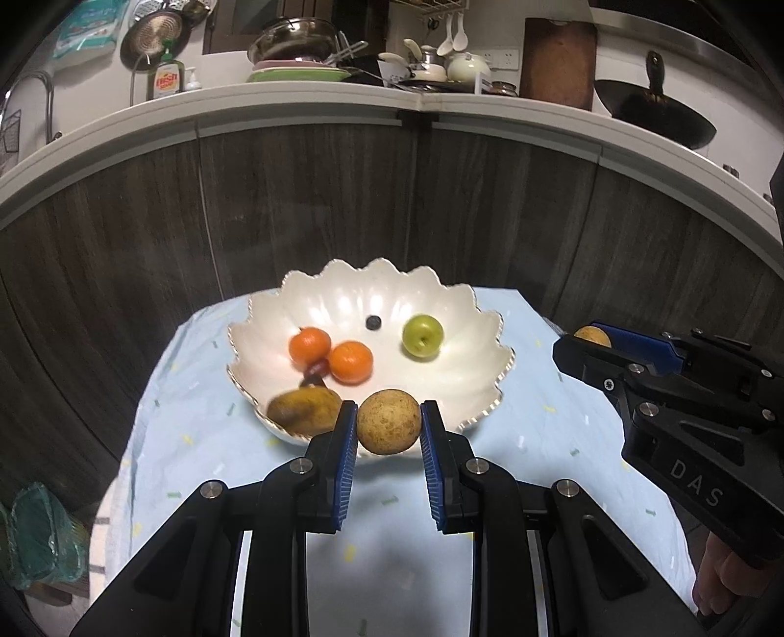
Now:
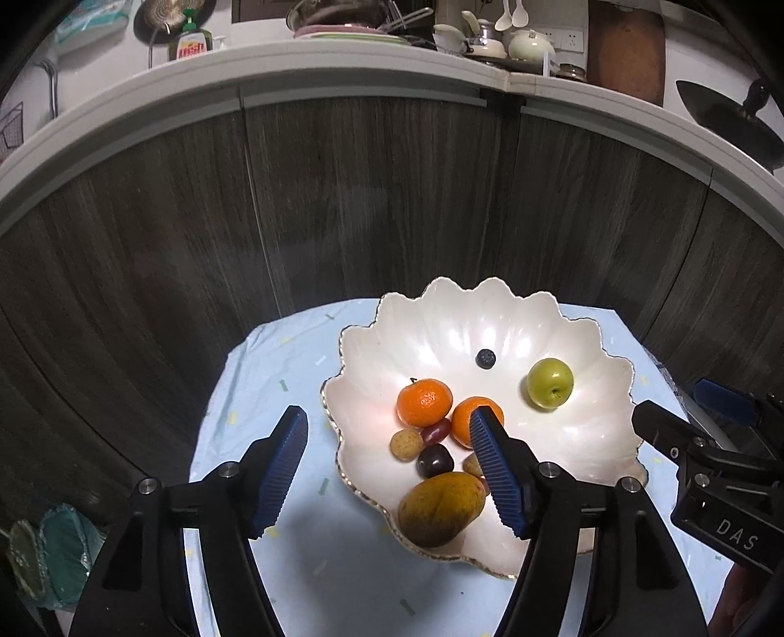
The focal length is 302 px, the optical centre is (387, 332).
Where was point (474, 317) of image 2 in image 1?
[365, 291]
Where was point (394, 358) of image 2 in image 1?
[295, 320]
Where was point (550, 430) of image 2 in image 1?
[423, 376]
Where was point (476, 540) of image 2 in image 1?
hidden
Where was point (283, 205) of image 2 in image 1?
[226, 212]
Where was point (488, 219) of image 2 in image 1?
[410, 225]
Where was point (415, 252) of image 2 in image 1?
[339, 253]
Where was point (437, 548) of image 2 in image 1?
[286, 427]
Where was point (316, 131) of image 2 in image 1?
[252, 154]
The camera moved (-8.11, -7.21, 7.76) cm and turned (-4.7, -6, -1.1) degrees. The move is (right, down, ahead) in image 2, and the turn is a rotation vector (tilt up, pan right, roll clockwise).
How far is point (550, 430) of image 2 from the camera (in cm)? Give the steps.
Match in image 1: (423, 376)
Lens distortion: too large to triangulate
Depth by eye ≈ 24.8 cm
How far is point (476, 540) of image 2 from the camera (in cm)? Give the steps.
Match in image 1: hidden, so can't triangulate
Depth by eye ≈ 17.3 cm
